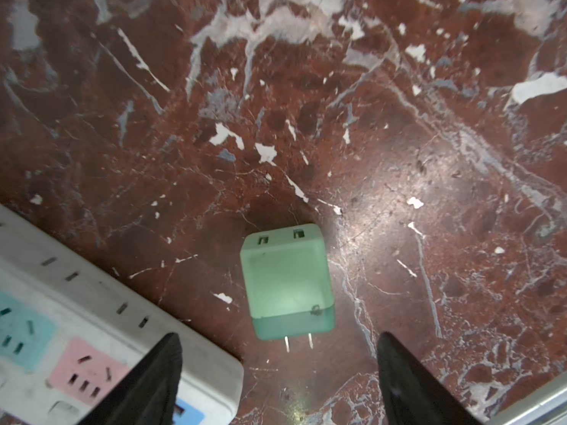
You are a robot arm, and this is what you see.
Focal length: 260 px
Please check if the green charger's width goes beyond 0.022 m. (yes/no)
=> Yes.
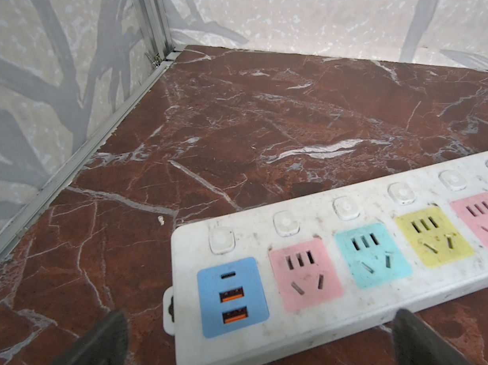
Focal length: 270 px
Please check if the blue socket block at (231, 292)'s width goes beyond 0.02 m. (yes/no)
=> Yes.
